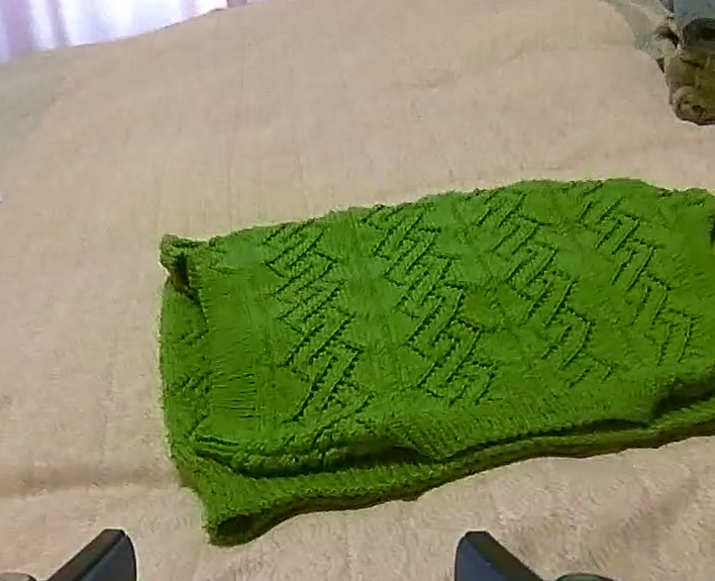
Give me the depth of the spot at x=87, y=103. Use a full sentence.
The spot at x=87, y=103 lies at roughly 105.1 centimetres from the camera.

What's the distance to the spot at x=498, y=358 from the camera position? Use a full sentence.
From the lens, the spot at x=498, y=358 is about 38.9 centimetres away.

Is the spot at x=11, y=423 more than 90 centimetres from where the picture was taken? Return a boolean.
False

